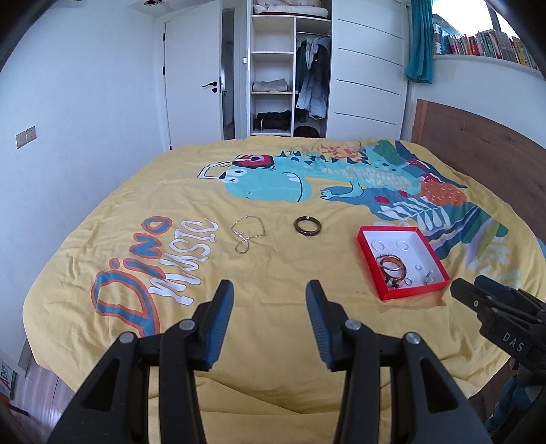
**Question:** Give an estimate of the distance between point 317,362 and point 414,258. I need it in mm. Just the number.
**Answer:** 389

**Question:** depth of point 290,149
I need it in mm. Just the number.
**Answer:** 1110

**Question:** Depth estimate for point 317,362, please. I need it in mm. Just the number.
**Answer:** 277

**Question:** If you measured straight from point 312,176 to point 335,93 with a ruler, what would you get, in mm? Just the number.
**Answer:** 1100

**Question:** Could you estimate how far point 358,91 is from the camera, in mm? Just the number.
**Answer:** 1350

**Question:** how far point 358,91 from point 290,149
I need it in mm. Just the number.
**Answer:** 969

**Question:** What's the z-distance of point 312,176 from the camera, in mm? Just the number.
**Answer:** 834

